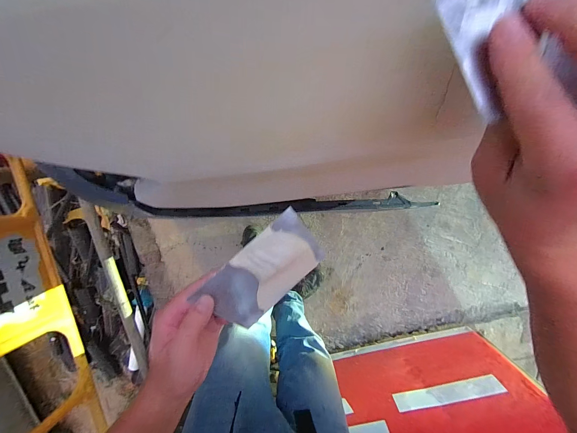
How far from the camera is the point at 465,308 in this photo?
131.8 centimetres

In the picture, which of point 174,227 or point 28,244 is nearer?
point 28,244

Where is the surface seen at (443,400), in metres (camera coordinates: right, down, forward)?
(0.522, 0.622, 0.921)

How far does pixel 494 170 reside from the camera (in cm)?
18.0

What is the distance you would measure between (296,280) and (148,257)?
123.2 cm

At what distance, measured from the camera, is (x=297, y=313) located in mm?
1027

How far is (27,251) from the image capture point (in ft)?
2.644

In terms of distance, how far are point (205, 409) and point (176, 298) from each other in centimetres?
41.1

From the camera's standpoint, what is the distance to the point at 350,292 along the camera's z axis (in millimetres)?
1326

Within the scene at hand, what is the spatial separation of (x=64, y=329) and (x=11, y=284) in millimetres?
197

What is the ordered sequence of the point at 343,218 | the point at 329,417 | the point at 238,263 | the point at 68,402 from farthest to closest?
1. the point at 343,218
2. the point at 68,402
3. the point at 329,417
4. the point at 238,263

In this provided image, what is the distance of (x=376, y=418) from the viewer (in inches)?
35.91

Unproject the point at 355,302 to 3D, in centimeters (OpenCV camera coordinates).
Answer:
(32.9, 41.9, 133.5)

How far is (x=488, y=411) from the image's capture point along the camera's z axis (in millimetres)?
843

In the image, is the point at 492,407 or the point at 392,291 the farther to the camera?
the point at 392,291

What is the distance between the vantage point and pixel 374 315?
1.343 metres

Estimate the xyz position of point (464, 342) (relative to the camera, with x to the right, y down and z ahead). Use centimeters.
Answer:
(73.7, 52.6, 113.9)

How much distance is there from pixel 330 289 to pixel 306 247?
42.56 inches

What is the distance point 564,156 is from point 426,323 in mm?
1428

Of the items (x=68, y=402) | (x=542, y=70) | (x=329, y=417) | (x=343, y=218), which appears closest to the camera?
(x=542, y=70)

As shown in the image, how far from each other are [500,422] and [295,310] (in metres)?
0.686

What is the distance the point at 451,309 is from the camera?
1326mm
